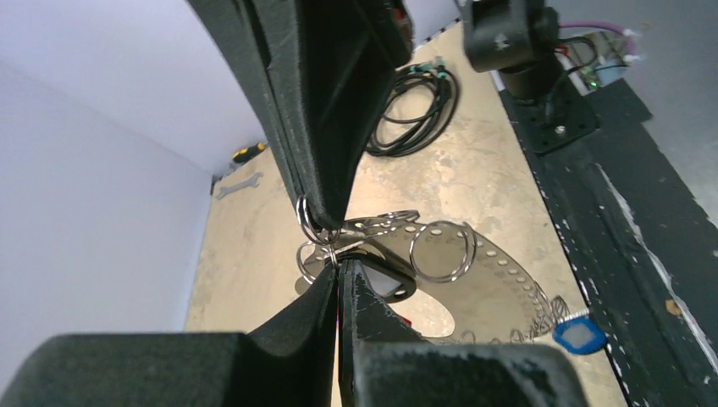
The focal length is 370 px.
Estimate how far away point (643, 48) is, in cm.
39.7
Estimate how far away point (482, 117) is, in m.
0.503
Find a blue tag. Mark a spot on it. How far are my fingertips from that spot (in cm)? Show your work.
Where the fingertips would meet: at (344, 266), depth ≈ 14.8 cm
Blue tag: at (579, 335), depth ≈ 32.5 cm
Ahead = object depth - fingertip depth = 32.5 - 14.8 = 17.7 cm
Right of the fingertips ≈ 20.2 cm
Down from the fingertips ≈ 9.1 cm
Distance = √(ahead² + right² + down²) = √(17.7² + 20.2² + 9.1²) = 28.4 cm
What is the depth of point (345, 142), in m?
0.140
